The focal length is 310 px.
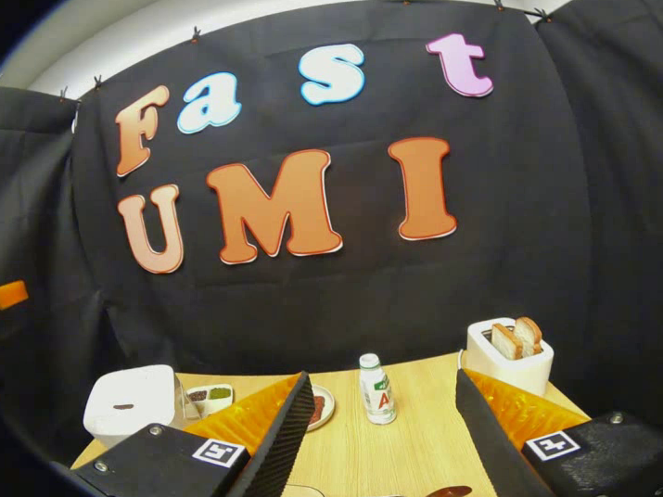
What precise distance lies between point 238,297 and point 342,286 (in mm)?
302

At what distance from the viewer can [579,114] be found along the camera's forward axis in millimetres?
601

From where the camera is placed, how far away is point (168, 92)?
2.488ft

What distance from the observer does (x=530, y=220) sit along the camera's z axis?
0.68 metres

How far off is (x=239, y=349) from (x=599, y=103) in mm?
1469

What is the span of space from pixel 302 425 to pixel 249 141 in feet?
2.58

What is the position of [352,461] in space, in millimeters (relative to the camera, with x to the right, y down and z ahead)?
(19, 451, 422)

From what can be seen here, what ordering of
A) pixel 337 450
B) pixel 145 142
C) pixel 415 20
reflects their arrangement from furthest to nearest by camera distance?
pixel 145 142 → pixel 415 20 → pixel 337 450

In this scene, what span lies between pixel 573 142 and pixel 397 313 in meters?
0.80

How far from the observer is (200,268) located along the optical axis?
81.9 centimetres

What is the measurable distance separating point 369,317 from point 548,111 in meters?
0.88

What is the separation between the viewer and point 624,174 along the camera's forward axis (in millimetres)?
544

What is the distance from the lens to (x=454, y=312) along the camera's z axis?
74.4cm

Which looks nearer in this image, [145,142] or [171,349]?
[145,142]

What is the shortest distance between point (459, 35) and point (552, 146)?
1.580 ft

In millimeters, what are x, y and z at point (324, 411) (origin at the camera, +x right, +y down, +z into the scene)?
(-31, 421, 590)

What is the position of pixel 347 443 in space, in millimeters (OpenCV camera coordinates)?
(13, 443, 478)

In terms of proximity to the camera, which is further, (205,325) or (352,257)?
(205,325)

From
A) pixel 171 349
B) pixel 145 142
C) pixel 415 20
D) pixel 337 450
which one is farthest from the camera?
pixel 171 349

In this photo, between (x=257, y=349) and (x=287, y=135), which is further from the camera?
(x=257, y=349)

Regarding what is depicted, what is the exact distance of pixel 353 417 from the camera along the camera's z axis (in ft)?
1.84

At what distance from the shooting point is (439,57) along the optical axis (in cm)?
64.4

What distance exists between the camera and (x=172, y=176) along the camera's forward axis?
2.602ft
